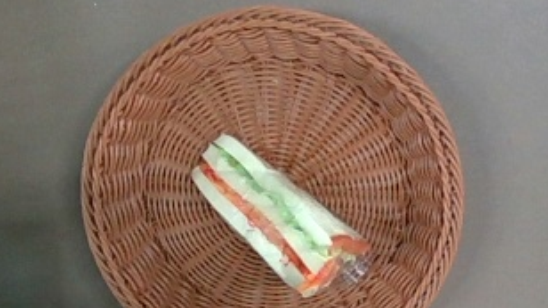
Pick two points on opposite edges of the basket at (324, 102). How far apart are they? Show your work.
True span ≈ 29.1 cm
Edges: (82, 193), (461, 193)
Span in pixels = 461 - 82 = 379 px
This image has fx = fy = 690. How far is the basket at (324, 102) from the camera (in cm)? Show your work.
Depth = focal length · true span / span in pixels = 690 · 29.1 / 379 = 53.0 cm
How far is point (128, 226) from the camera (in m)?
0.563
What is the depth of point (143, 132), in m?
0.549
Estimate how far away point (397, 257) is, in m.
0.579
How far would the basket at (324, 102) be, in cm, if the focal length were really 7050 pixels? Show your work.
Depth = focal length · true span / span in pixels = 7050 · 29.1 / 379 = 541.3 cm
